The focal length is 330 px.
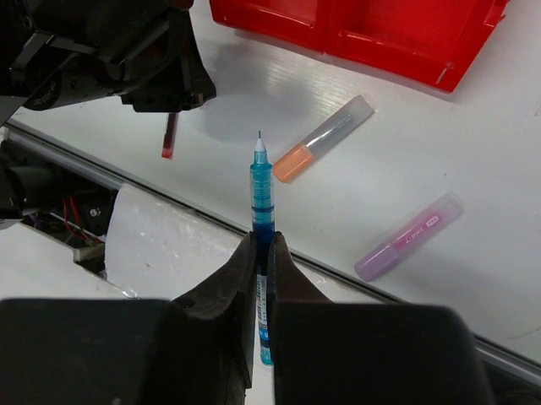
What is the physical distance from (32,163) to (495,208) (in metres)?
0.570

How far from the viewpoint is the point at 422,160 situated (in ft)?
1.066

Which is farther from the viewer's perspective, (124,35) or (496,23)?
(496,23)

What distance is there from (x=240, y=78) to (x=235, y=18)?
2.40 inches

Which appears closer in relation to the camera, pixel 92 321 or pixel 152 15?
pixel 92 321

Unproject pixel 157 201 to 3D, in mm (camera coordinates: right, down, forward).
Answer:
(-149, 1, 410)

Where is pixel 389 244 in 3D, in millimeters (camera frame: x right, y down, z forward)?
(113, 45, 337)

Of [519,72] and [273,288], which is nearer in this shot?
[273,288]

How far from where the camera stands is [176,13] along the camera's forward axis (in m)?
0.172

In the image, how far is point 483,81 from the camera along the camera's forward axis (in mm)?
301

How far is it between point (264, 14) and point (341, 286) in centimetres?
28.3

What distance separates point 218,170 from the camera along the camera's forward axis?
15.28 inches

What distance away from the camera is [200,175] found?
1.299 ft

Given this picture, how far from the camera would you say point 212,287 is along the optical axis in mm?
86

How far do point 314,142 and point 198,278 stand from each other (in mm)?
219

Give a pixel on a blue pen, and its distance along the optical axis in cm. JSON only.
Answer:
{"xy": [261, 190], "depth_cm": 13.3}

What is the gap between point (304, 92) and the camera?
1.139 feet

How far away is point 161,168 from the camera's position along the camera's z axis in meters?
0.409
